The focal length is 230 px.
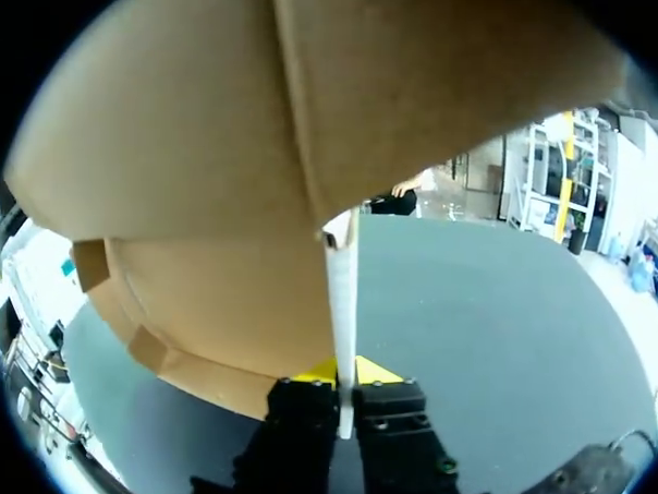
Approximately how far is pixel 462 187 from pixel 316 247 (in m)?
4.198

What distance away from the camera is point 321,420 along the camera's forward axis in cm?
5.6

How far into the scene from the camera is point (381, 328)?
0.758 ft

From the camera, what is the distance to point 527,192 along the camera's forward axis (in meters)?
1.869

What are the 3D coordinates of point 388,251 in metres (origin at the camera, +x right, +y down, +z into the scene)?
(0.104, 0.007, 0.393)

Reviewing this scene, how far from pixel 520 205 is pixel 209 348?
3.283m

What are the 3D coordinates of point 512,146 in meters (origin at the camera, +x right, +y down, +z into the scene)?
(2.473, -1.484, 2.165)

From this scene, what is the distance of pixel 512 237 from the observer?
410 mm

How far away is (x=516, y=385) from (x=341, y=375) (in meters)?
0.193

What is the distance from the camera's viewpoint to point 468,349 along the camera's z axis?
183mm

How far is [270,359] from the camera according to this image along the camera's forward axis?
139 mm

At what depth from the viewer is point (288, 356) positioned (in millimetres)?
133

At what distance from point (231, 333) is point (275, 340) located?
33 mm

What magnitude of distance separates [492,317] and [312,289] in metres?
0.241

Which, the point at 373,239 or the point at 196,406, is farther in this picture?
the point at 373,239

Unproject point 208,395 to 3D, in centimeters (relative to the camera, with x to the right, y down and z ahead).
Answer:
(-10.6, 12.2, 14.4)

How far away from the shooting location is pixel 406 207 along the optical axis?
119.7 centimetres

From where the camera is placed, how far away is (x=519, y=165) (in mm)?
2095

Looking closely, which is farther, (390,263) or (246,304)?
(390,263)

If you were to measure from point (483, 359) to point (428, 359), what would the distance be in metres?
0.060

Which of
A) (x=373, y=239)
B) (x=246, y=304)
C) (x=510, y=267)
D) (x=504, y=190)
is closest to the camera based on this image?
(x=246, y=304)

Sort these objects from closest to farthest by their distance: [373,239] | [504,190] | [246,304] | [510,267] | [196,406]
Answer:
[246,304] < [196,406] < [510,267] < [373,239] < [504,190]

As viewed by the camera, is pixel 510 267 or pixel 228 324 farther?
pixel 510 267
